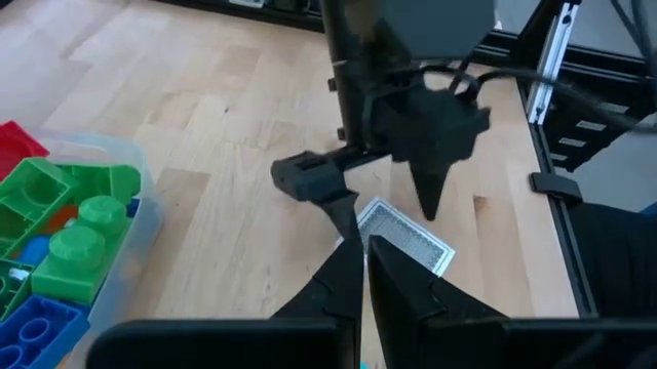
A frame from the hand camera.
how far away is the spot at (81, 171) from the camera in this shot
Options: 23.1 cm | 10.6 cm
23.1 cm

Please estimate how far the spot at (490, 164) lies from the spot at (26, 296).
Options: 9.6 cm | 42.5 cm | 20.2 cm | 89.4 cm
42.5 cm

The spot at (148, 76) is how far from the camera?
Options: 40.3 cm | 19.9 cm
40.3 cm

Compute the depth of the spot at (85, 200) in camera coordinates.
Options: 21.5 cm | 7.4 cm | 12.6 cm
21.5 cm

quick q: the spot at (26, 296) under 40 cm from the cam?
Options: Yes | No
Yes

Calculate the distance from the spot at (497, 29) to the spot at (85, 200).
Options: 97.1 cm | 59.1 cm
59.1 cm

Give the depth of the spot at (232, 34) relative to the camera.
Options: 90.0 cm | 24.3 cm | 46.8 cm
46.8 cm

